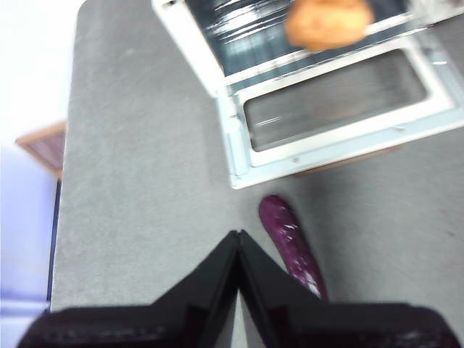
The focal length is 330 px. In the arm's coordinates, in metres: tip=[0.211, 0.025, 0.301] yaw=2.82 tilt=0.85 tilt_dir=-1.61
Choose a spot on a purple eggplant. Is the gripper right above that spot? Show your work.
Purple eggplant: pixel (291, 247)
Going straight down, the gripper lands at: (318, 308)
Offset right in the image: about -0.019 m
Offset up in the image: about 0.060 m
Image right, in the arm's axes = (cos(yaw), sin(yaw)) = (cos(2.82), sin(2.82)) = (-0.949, 0.316)
Image up, in the arm's axes = (-sin(yaw), cos(yaw)) = (-0.316, -0.949)
Move = offset right * image right + offset up * image up = -0.019 * (-0.949, 0.316) + 0.060 * (-0.316, -0.949) = (-0.001, -0.063) m
New position = tip + move = (0.211, 0.025) + (-0.001, -0.063) = (0.210, -0.038) m
Length of the move = sqrt((-0.001)^2 + (-0.063)^2) = 0.063 m
Lined up (within 0.02 m)? 0.063 >= 0.02, so no
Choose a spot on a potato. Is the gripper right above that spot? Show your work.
Potato: pixel (328, 22)
Going straight down, the gripper lands at: (318, 308)
Offset right in the image: about 0.053 m
Offset up in the image: about 0.264 m
Image right, in the arm's axes = (cos(yaw), sin(yaw)) = (cos(2.82), sin(2.82)) = (-0.949, 0.316)
Image up, in the arm's axes = (-sin(yaw), cos(yaw)) = (-0.316, -0.949)
Move = offset right * image right + offset up * image up = 0.053 * (-0.949, 0.316) + 0.264 * (-0.316, -0.949) = (-0.134, -0.234) m
New position = tip + move = (0.211, 0.025) + (-0.134, -0.234) = (0.077, -0.209) m
Length of the move = sqrt((-0.134)^2 + (-0.234)^2) = 0.270 m
Lined up (within 0.02 m)? 0.270 >= 0.02, so no
